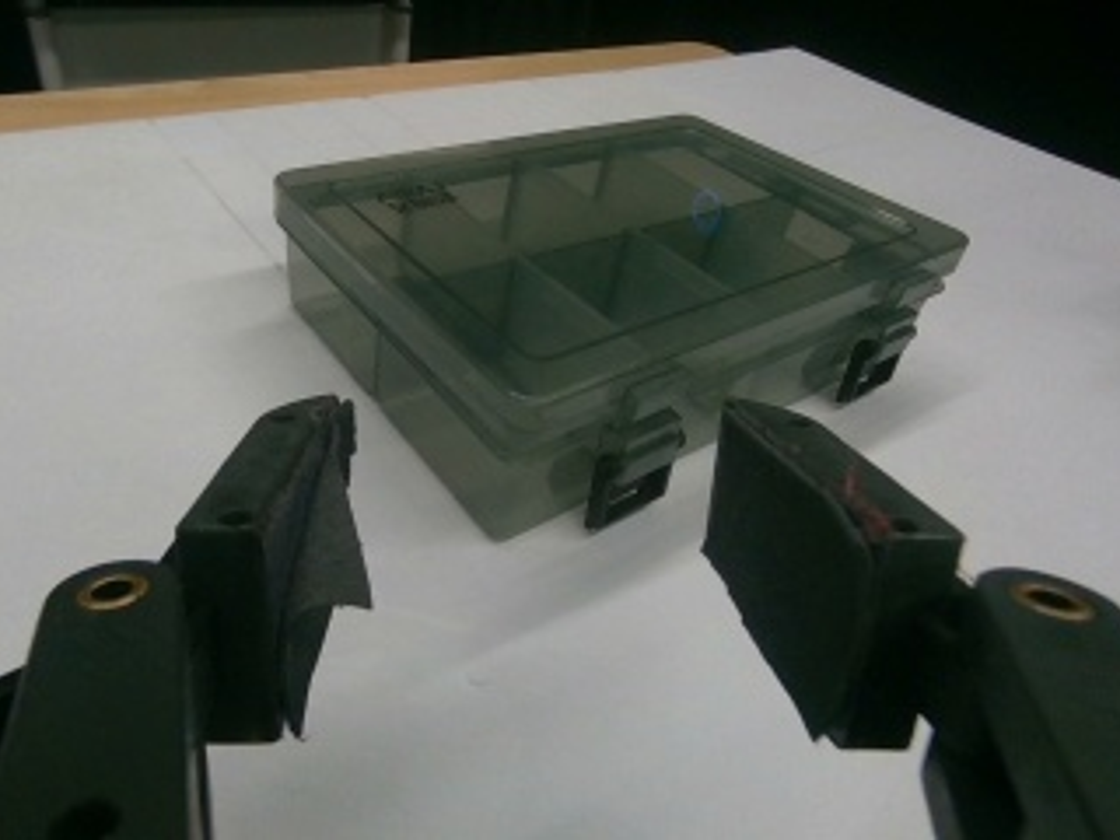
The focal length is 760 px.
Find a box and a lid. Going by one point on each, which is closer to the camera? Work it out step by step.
Box: pixel (456, 281), depth: about 21.8 cm
Lid: pixel (551, 257), depth: about 24.2 cm
Compare the depths: 21.8 < 24.2
Answer: box
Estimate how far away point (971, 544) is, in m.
0.222
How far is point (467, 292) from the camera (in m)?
0.223
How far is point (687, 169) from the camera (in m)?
0.320
